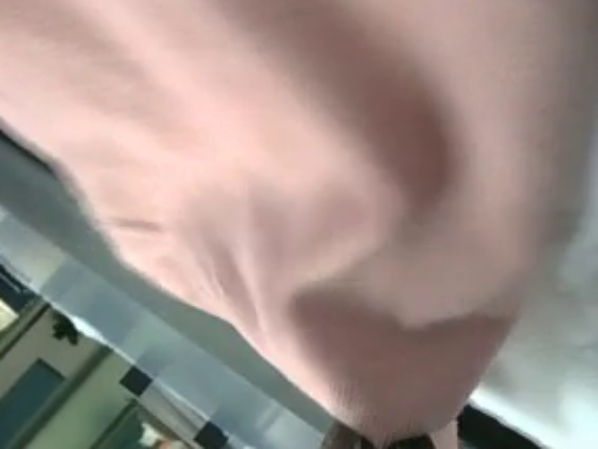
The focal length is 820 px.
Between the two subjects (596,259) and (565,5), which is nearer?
(565,5)

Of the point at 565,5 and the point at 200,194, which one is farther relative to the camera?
the point at 200,194

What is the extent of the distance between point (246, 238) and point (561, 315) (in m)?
0.06

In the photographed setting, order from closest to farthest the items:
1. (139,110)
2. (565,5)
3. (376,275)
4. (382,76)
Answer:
1. (565,5)
2. (382,76)
3. (376,275)
4. (139,110)

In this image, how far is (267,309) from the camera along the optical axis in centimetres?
14.8

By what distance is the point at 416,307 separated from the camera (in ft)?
0.42

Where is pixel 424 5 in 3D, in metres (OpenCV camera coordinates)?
(0.013, -0.022, 0.083)

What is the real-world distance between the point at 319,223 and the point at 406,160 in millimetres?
28

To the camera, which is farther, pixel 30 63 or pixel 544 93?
pixel 30 63

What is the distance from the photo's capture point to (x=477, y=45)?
81mm

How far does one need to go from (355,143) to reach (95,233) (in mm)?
247

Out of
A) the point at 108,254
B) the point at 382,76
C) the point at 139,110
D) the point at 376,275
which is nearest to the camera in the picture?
the point at 382,76

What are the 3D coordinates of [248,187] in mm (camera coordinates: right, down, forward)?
(-8, -6, 145)

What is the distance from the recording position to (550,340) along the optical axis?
0.13 m

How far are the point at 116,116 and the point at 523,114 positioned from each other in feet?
0.29

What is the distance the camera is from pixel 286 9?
0.10 metres

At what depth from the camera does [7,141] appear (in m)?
0.32

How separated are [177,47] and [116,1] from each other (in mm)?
11

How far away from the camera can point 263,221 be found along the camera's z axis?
0.15 m

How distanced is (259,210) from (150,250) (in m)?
0.07

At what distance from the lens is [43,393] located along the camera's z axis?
5.46 meters

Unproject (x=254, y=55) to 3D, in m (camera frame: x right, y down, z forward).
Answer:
(-0.005, -0.022, 0.110)

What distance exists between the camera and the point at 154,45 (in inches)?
4.98
